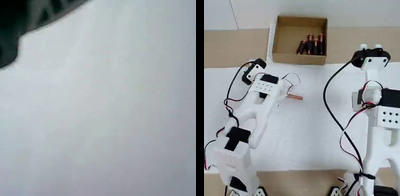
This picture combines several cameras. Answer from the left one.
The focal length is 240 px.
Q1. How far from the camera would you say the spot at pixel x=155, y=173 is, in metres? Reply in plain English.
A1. In this image, the depth of the spot at pixel x=155, y=173 is roughly 0.248 m.

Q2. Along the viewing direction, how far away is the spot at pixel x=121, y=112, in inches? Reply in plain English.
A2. The depth of the spot at pixel x=121, y=112 is 9.5 in.

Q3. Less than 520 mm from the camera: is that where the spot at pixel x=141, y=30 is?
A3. yep

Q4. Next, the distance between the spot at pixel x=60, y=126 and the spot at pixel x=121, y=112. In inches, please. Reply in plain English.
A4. Measured point to point, the spot at pixel x=60, y=126 and the spot at pixel x=121, y=112 are 2.4 in apart.

